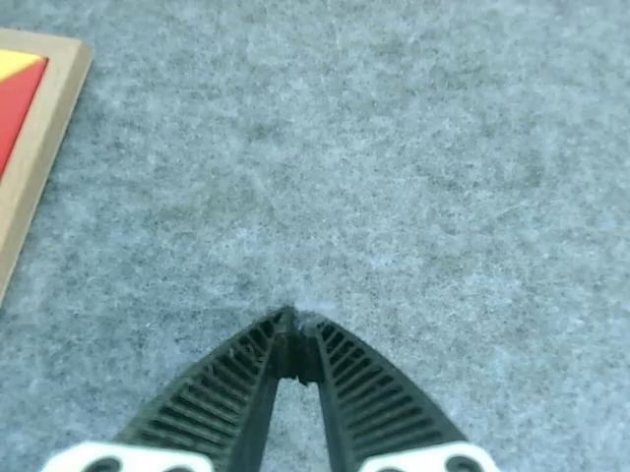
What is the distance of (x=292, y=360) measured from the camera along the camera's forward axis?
0.117 meters

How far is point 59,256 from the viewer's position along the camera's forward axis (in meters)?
0.154

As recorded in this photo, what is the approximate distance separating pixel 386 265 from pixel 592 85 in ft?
0.346

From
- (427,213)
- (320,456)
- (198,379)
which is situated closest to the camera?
(198,379)

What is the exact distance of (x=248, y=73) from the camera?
0.173 meters

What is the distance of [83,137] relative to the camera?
167mm

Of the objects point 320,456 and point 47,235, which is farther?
point 47,235

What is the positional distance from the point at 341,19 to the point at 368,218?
0.085 metres

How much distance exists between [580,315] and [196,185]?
0.452ft

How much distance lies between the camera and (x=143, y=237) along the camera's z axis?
0.155 m

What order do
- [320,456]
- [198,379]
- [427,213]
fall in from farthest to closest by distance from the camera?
[427,213], [320,456], [198,379]

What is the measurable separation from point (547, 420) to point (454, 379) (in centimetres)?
3.0

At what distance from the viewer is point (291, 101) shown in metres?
0.169

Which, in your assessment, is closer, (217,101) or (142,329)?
(142,329)

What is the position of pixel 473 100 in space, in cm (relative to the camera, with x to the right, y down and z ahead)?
(5.6, -5.1, 16.8)

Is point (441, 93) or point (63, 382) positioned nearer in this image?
point (63, 382)

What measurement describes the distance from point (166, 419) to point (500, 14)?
18.4 centimetres

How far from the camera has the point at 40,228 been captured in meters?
0.157

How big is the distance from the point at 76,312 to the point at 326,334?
90 mm

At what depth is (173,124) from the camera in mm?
167

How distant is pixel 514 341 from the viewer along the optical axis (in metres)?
0.144

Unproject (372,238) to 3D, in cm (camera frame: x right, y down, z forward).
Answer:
(1.6, 0.1, 15.4)

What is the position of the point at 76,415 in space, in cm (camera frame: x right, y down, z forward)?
(-7.8, 5.6, 14.0)
